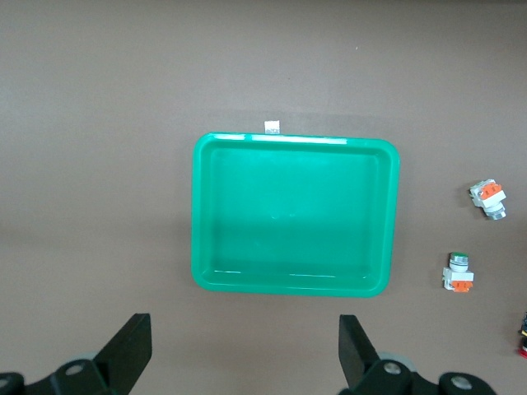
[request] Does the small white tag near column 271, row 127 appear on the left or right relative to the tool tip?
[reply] Right.
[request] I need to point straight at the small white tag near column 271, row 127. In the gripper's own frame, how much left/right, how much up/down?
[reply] 1.8 cm to the right / 15.3 cm up.
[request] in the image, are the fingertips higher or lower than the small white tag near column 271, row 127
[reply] Lower.
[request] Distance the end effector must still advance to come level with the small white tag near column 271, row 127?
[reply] 38.2 cm.
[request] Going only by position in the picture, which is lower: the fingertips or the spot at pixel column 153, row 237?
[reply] The fingertips.
